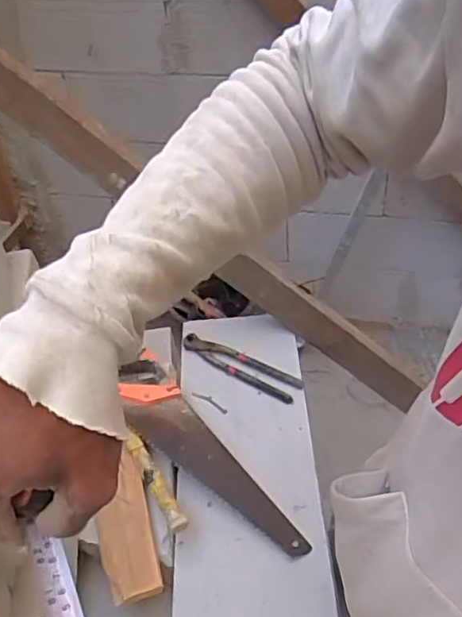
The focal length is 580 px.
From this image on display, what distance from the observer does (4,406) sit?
288 millimetres

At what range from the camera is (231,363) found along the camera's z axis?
0.957 m

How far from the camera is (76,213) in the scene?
2.212m

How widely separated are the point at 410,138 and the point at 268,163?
3.39 inches

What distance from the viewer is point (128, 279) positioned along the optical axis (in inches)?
12.03

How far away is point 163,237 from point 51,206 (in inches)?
76.53

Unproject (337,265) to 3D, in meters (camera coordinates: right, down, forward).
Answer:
(0.335, -0.125, 1.819)

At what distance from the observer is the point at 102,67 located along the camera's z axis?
176.6 centimetres

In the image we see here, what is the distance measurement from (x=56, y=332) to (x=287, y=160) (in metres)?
0.193

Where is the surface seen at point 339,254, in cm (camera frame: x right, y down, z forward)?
(33.6, -15.7, 180.0)

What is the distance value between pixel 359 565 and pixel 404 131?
32.9cm

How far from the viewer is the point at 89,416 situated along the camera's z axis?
0.286 metres

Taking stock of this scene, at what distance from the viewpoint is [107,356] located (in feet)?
0.969

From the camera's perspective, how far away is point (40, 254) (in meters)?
2.199

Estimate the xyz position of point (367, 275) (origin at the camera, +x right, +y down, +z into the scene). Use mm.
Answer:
(478, -103, 2018)

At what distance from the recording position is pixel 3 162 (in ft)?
6.481
